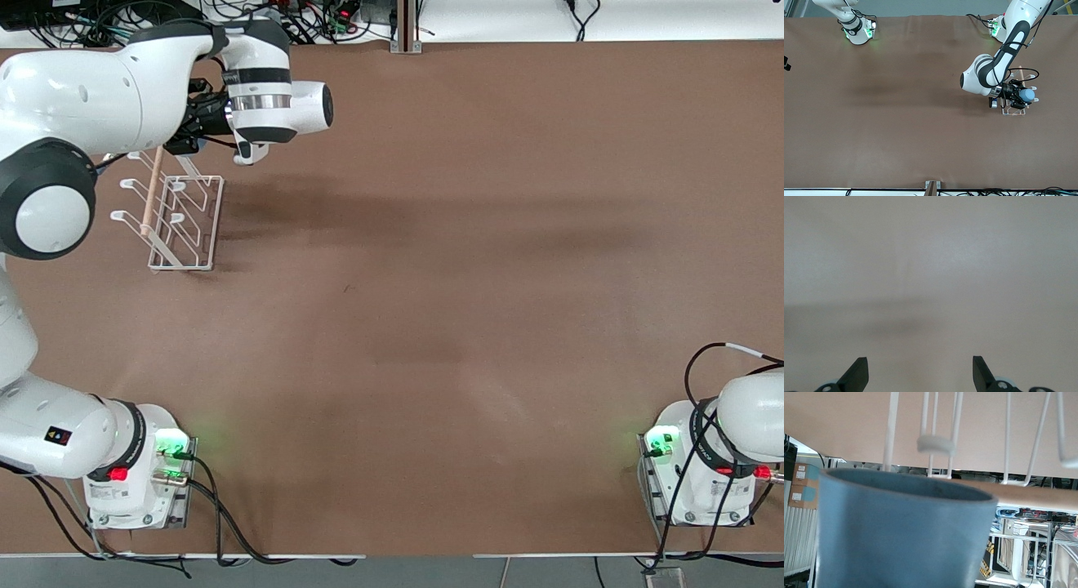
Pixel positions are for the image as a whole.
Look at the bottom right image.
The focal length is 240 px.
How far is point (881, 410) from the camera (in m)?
0.448
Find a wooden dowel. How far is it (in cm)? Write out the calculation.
Location: (1033, 494)
Endpoints: (1027, 507), (1029, 486)
Apparent span = sqrt((1029 - 1027)**2 + (507 - 486)**2) = 21 px
Actual span ~ 1.4 cm
Distance from the camera = focal length * actual span / apparent span = 240 * 1.4 / 21 = 16.0 cm
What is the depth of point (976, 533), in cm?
8.8
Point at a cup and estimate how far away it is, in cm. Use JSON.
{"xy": [897, 551], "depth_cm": 8.1}
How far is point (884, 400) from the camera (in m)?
0.411
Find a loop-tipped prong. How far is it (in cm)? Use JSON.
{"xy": [936, 444], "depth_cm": 21.5}
